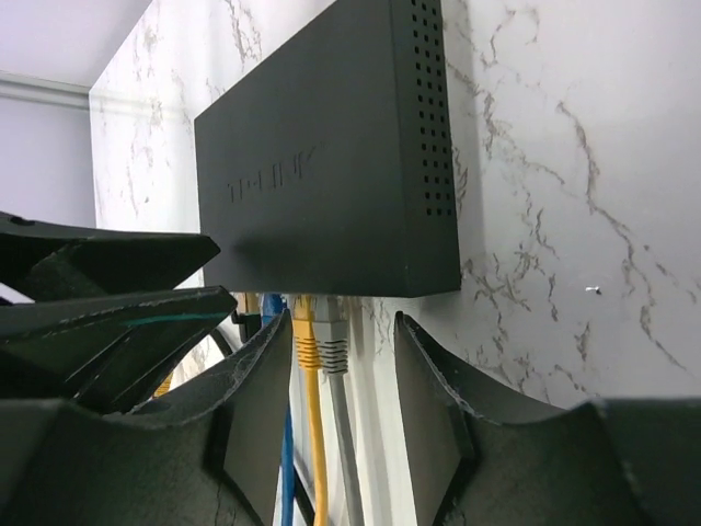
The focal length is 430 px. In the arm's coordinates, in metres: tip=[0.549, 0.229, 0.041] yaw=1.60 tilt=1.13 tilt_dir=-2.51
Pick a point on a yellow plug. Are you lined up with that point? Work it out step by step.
Yellow plug: pixel (305, 335)
Spot straight below the gripper: (393, 316)
Offset right in the image ≈ -0.036 m
Offset up in the image ≈ -0.011 m
Image right, in the arm's axes = (cos(yaw), sin(yaw)) = (cos(1.60), sin(1.60)) = (-0.029, 1.000)
Image up, in the arm's axes = (-sin(yaw), cos(yaw)) = (-1.000, -0.029)
Move = offset right * image right + offset up * image up = -0.036 * (-0.029, 1.000) + (-0.011) * (-1.000, -0.029) = (0.012, -0.036) m
Target = tip + move = (0.549, 0.229) + (0.012, -0.036) = (0.561, 0.193) m
Distance to move = sqrt(0.012^2 + (-0.036)^2) = 0.038 m
Lined up (within 0.02 m)? 0.038 >= 0.02, so no
